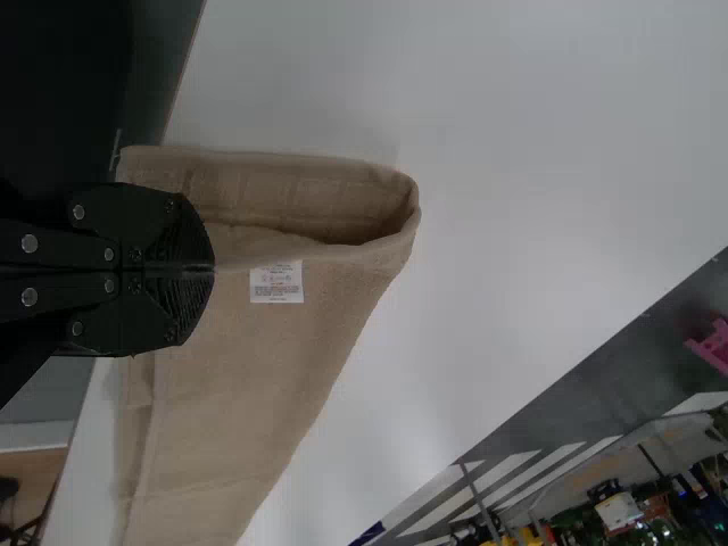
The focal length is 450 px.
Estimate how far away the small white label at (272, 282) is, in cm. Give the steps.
Actual span ≈ 3.6 cm
Edges: (249, 282), (302, 282)
Apparent span = 302 - 249 = 53 px
Depth = focal length × actual span / apparent span = 450 × 3.6 / 53 = 30.6 cm
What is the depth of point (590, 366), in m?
3.326
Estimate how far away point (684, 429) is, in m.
6.453
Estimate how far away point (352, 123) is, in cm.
24.7
